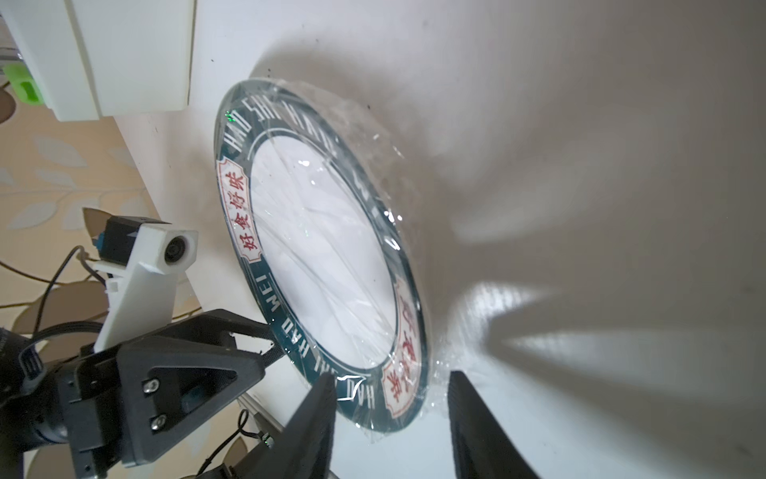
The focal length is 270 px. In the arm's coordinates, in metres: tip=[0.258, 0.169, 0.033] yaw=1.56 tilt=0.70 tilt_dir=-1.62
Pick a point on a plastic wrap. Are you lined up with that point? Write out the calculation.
Plastic wrap: at (307, 158)
Where the gripper would land if lowered vertically: (415, 357)
Gap right in the picture ≈ -0.064 m
Gap up in the picture ≈ 0.064 m
Picture right, in the arm's axes = (cos(yaw), sin(yaw)) = (cos(1.56), sin(1.56)) = (0.011, 1.000)
Picture up, in the arm's axes = (-sin(yaw), cos(yaw)) = (-1.000, 0.011)
Move = gap right * picture right + gap up * picture up = -0.064 * (0.011, 1.000) + 0.064 * (-1.000, 0.011) = (-0.065, -0.063) m
New position = tip + move = (0.258, 0.169) + (-0.065, -0.063) = (0.193, 0.106) m
Distance to move = sqrt((-0.065)^2 + (-0.063)^2) = 0.091 m
Lined up (within 0.02 m)? 0.091 >= 0.02, so no
